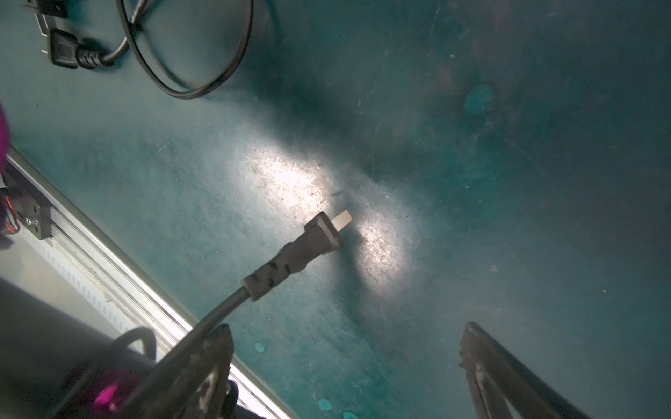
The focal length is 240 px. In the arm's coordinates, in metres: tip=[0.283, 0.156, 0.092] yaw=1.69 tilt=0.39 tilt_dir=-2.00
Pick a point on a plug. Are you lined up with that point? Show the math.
Plug: pixel (71, 54)
Where the gripper would land: (382, 249)
Error right in the picture ≈ -0.281 m
Error up in the picture ≈ 0.136 m
Picture right, in the arm's axes = (cos(yaw), sin(yaw)) = (cos(1.69), sin(1.69)) = (-0.119, 0.993)
Picture up, in the arm's axes = (-sin(yaw), cos(yaw)) = (-0.993, -0.119)
Move = error right * picture right + error up * picture up = -0.281 * (-0.119, 0.993) + 0.136 * (-0.993, -0.119) = (-0.102, -0.295) m
Goal = tip + move = (0.283, 0.156) + (-0.102, -0.295) = (0.181, -0.139) m
Distance to move = sqrt((-0.102)^2 + (-0.295)^2) = 0.312 m
Lined up (within 0.02 m)? 0.312 >= 0.02, so no
